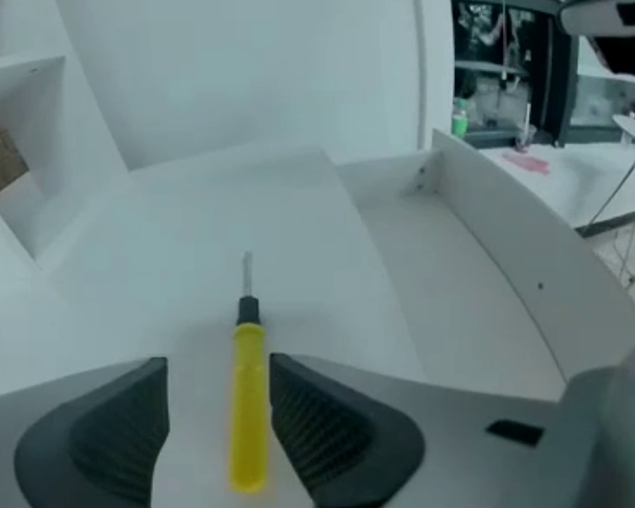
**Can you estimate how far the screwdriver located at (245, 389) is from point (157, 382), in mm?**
The vector from point (157, 382) to the screwdriver located at (245, 389) has a length of 44 millimetres.

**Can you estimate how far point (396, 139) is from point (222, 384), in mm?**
The vector from point (222, 384) to point (396, 139) has a length of 829 millimetres.

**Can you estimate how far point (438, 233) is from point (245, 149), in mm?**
The vector from point (245, 149) to point (438, 233) has a length of 337 millimetres.

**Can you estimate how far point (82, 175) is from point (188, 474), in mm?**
The vector from point (188, 474) to point (82, 175) has a length of 524 millimetres.

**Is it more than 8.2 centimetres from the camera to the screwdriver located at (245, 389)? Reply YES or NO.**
YES.

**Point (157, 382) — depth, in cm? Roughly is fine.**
From the viewpoint of this photo, point (157, 382) is 8 centimetres away.

